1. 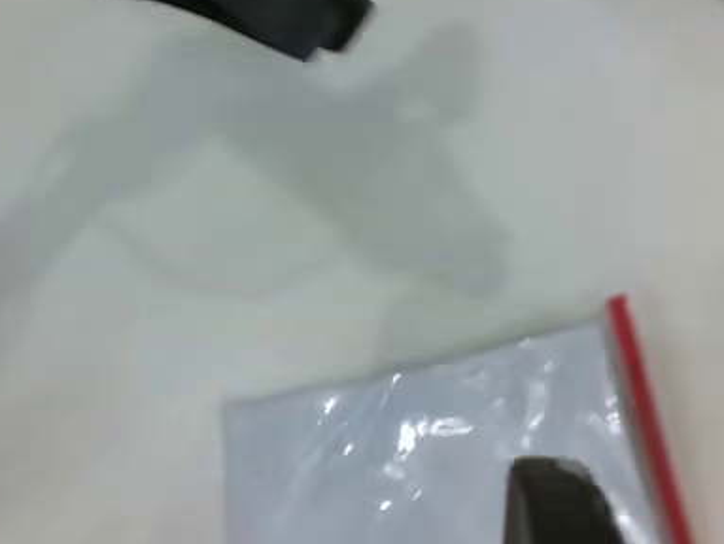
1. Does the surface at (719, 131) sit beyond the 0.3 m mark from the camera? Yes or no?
yes
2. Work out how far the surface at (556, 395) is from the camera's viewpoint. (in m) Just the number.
0.601
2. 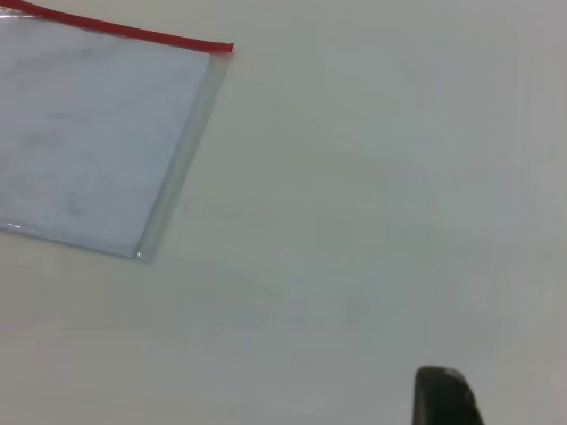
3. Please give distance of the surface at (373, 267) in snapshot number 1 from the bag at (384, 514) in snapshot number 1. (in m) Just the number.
0.139
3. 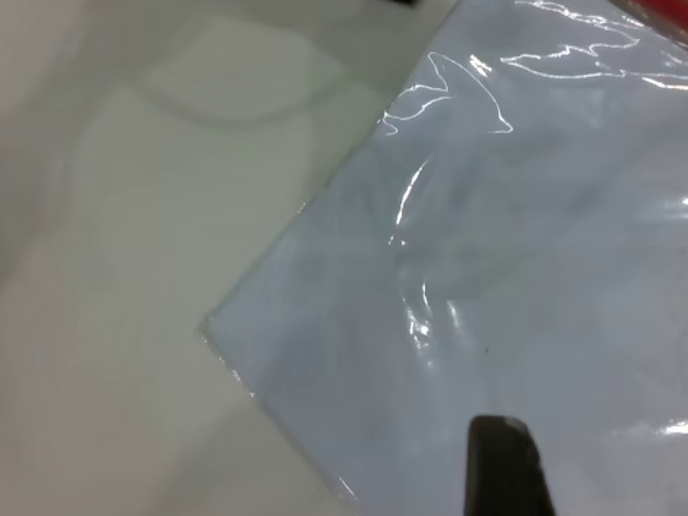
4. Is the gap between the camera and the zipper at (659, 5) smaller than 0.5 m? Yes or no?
yes
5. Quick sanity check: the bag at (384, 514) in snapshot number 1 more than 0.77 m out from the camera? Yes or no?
no
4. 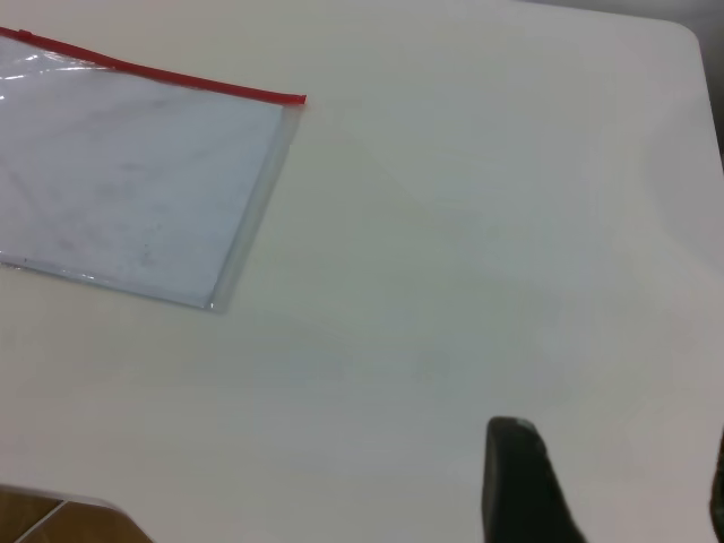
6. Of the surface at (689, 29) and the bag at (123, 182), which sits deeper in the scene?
surface at (689, 29)
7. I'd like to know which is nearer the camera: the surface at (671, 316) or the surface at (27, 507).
surface at (27, 507)
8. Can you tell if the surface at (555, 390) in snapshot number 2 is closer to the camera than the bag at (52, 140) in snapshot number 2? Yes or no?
yes
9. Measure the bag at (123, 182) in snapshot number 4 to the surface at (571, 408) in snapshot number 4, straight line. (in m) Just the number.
0.398
